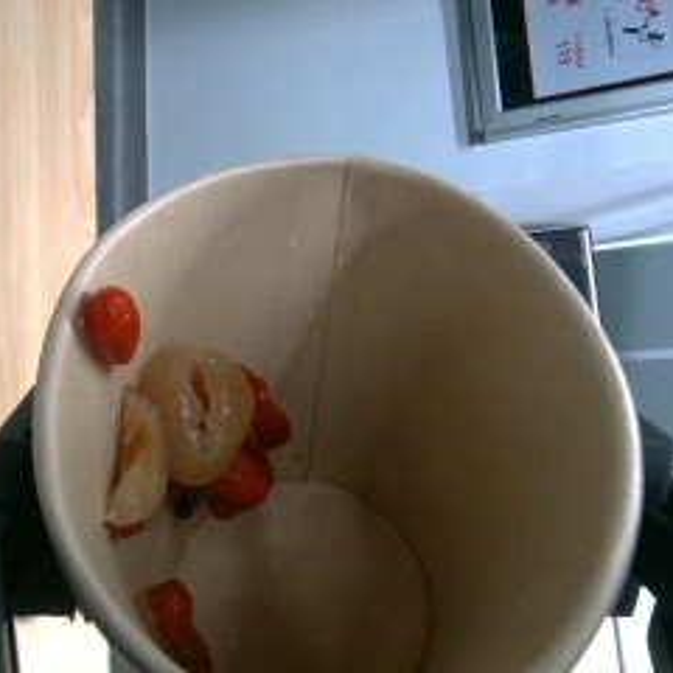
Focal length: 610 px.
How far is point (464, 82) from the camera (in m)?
1.373
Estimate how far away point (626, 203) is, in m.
1.507
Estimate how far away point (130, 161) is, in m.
1.655
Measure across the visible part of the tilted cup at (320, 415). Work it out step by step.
Actual span ≈ 7.1 cm
Edges: (35, 415), (635, 415)
Apparent span = 635 - 35 = 600 px
